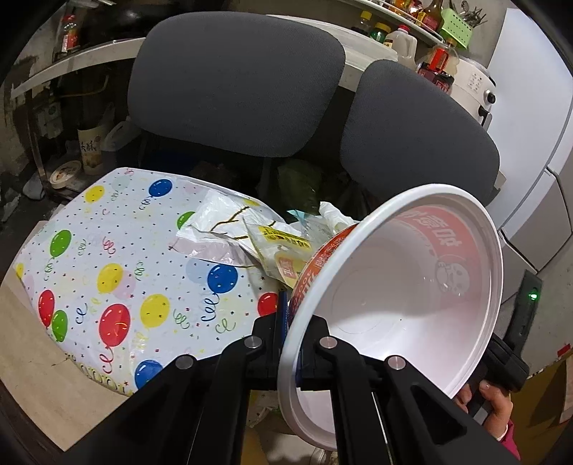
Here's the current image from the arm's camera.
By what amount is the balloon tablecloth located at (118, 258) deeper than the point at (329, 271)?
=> 15.5 centimeters
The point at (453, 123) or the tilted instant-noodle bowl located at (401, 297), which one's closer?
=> the tilted instant-noodle bowl located at (401, 297)
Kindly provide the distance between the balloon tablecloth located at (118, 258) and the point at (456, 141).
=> 61.4 centimeters
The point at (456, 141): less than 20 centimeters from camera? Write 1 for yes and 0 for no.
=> 0
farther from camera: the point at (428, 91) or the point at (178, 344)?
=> the point at (428, 91)
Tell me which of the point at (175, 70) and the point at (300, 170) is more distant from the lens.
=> the point at (300, 170)
